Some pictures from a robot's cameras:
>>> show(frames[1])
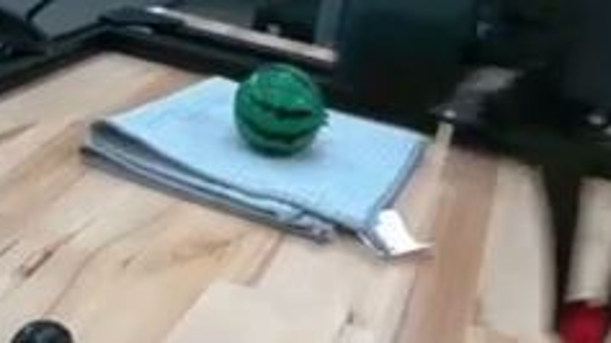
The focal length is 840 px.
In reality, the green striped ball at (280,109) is 62 mm wide.
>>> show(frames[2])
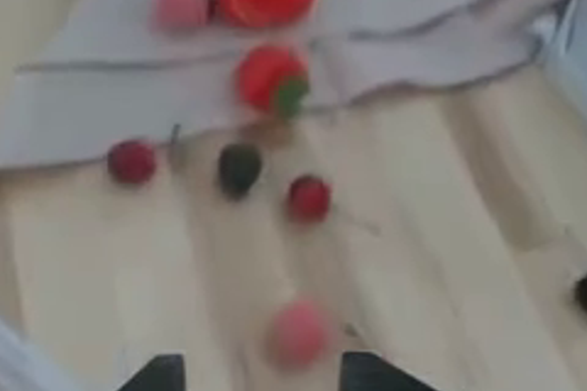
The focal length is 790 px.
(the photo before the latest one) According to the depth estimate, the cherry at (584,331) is 290 mm from the camera.
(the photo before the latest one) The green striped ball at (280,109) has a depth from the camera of 548 mm.
